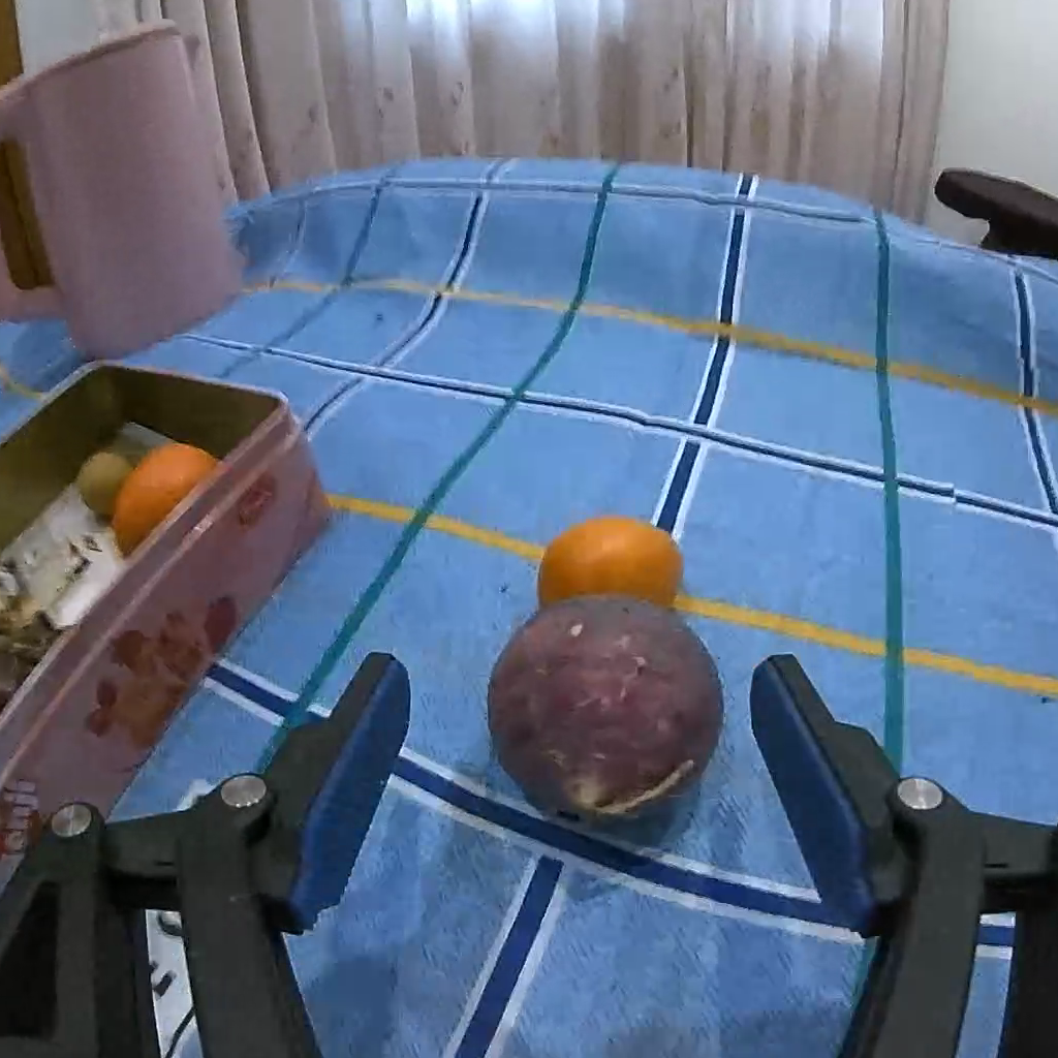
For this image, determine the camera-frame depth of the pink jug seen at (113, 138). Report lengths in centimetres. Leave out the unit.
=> 26.2
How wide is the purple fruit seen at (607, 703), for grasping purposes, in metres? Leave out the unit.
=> 0.047
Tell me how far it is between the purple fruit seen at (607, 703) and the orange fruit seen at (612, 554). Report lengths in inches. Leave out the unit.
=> 2.1
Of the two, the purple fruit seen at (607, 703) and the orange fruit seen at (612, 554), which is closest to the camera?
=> purple fruit
